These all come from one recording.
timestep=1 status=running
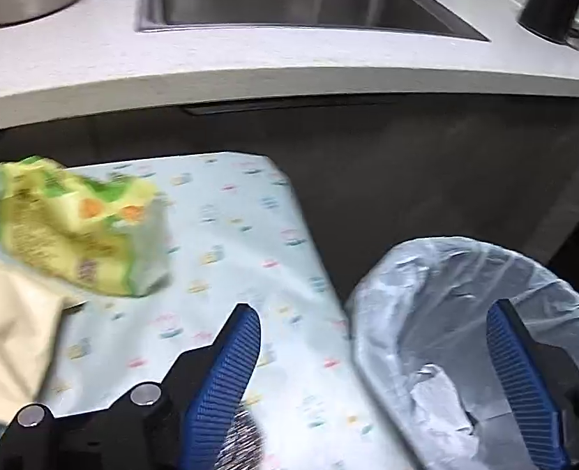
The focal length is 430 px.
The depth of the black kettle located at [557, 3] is 0.674 m.
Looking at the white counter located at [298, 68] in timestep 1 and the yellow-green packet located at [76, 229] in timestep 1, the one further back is the white counter.
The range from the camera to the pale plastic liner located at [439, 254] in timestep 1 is 0.362 m.
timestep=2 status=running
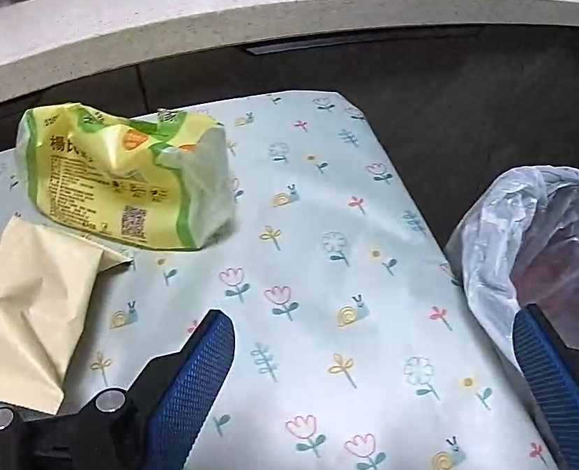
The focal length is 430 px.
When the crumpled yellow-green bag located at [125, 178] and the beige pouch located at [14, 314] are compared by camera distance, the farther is the crumpled yellow-green bag.
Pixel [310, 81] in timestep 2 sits 0.456 m from the camera.
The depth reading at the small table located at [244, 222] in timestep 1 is 0.382 m.
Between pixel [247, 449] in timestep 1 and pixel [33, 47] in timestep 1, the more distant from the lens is pixel [33, 47] in timestep 1.
